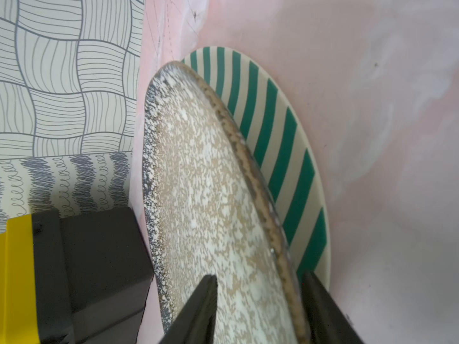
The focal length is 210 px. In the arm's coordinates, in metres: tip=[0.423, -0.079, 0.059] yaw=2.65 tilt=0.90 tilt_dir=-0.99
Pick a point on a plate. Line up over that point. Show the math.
Plate: at (307, 223)
Where the gripper would land: (296, 263)
Offset right in the picture ~ 0.003 m
Offset up in the picture ~ 0.020 m
Picture right, in the arm's axes = (cos(yaw), sin(yaw)) = (cos(2.65), sin(2.65)) = (-0.882, 0.472)
Picture up, in the arm's axes = (-sin(yaw), cos(yaw)) = (-0.472, -0.882)
Move = offset right * picture right + offset up * picture up = 0.003 * (-0.882, 0.472) + 0.020 * (-0.472, -0.882) = (-0.012, -0.016) m
Target = tip + move = (0.423, -0.079) + (-0.012, -0.016) = (0.411, -0.095) m
Length of the move = sqrt((-0.012)**2 + (-0.016)**2) = 0.02000 m
Lined up already (within 0.02 m)? 0.02000 >= 0.02, so no
